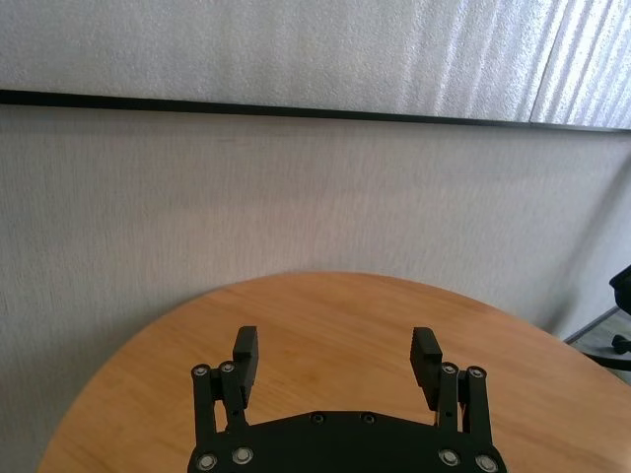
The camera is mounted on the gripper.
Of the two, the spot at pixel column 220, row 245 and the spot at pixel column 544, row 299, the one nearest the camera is the spot at pixel column 220, row 245.
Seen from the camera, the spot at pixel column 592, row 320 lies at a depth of 202.3 centimetres.
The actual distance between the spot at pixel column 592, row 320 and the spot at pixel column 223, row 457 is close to 247.3 centimetres.
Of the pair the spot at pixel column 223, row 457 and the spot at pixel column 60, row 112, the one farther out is the spot at pixel column 60, row 112.
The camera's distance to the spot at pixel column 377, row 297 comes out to 57.0 centimetres.
